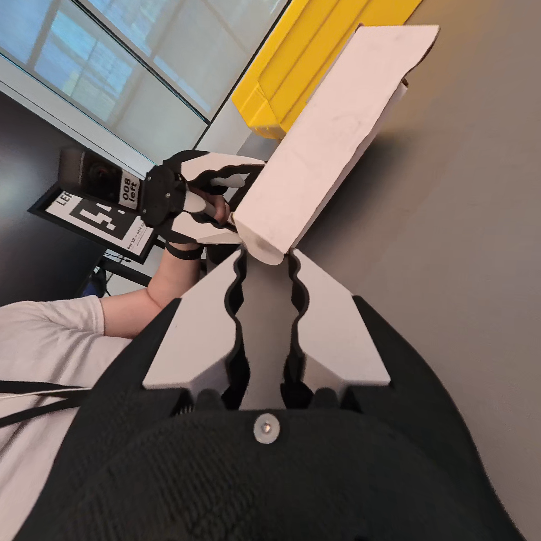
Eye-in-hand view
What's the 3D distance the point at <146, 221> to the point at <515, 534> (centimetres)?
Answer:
32.2 cm
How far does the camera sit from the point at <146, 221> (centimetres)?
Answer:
27.5 cm
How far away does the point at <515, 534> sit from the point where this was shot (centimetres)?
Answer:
4.0 cm
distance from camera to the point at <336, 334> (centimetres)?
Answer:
7.8 cm
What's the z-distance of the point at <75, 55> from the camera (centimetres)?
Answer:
200.7 cm
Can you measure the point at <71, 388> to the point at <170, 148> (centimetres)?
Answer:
284.7 cm
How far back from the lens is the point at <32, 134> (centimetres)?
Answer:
105.5 cm
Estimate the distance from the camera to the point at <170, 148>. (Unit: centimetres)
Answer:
252.1 cm
